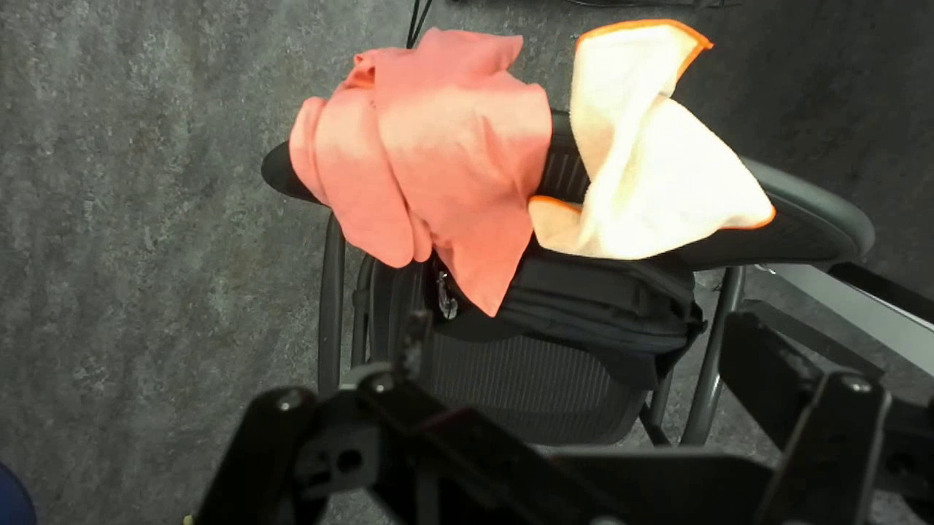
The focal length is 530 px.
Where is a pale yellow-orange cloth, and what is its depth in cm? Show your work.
Pixel: (657, 175)
Edges: (601, 28), (662, 252)
Span in pixels = √((662 - 601)² + (252 - 28)²) = 232 px
Physical span ≈ 17.0 cm
Distance from the camera = focal length × physical span / span in pixels = 530 × 17.0 / 232 = 38.8 cm
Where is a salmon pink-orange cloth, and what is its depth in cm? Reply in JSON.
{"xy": [452, 146], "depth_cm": 38.5}
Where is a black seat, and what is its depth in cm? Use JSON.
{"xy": [525, 380], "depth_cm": 101.3}
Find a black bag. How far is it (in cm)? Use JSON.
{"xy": [606, 299], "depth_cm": 53.5}
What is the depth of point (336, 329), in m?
0.772
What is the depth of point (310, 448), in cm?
10.5
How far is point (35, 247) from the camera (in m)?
1.575
